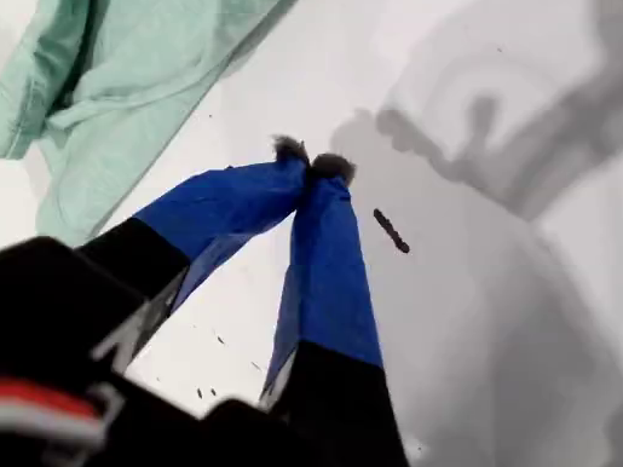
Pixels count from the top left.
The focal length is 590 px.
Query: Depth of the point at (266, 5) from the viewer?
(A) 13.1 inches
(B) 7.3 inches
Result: (B) 7.3 inches
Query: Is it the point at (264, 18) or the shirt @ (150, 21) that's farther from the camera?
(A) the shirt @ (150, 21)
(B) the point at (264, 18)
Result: (A) the shirt @ (150, 21)
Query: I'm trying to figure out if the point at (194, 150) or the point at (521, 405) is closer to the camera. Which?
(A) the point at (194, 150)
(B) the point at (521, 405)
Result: (B) the point at (521, 405)
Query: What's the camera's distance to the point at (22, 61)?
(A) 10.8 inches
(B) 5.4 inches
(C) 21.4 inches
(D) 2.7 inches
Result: (A) 10.8 inches
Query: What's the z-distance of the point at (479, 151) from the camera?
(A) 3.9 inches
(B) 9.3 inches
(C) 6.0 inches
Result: (C) 6.0 inches
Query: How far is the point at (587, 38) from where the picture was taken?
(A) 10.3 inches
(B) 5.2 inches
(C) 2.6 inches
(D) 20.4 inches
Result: (B) 5.2 inches
